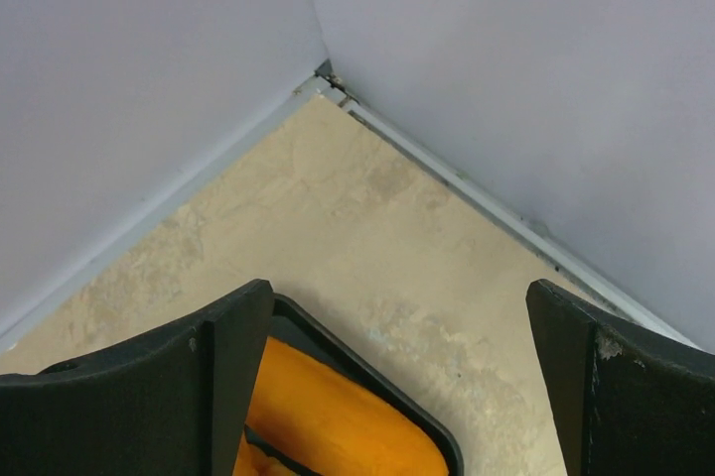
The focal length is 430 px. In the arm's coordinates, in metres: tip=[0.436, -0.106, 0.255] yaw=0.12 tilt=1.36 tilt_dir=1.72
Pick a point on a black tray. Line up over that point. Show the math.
Black tray: pixel (298, 329)
Going straight down, the gripper lands at: (442, 386)
Gap right in the image ~ -0.125 m
Gap up in the image ~ 0.049 m
Image right, in the arm's axes = (cos(yaw), sin(yaw)) = (cos(0.12), sin(0.12)) = (0.993, 0.120)
Image up, in the arm's axes = (-sin(yaw), cos(yaw)) = (-0.120, 0.993)
Move = gap right * image right + gap up * image up = -0.125 * (0.993, 0.120) + 0.049 * (-0.120, 0.993) = (-0.130, 0.034) m
New position = tip + move = (0.436, -0.106) + (-0.130, 0.034) = (0.306, -0.072) m
Length of the move = sqrt((-0.130)**2 + 0.034**2) = 0.134 m
Lined up to begin with (within 0.02 m)? 0.134 >= 0.02, so no
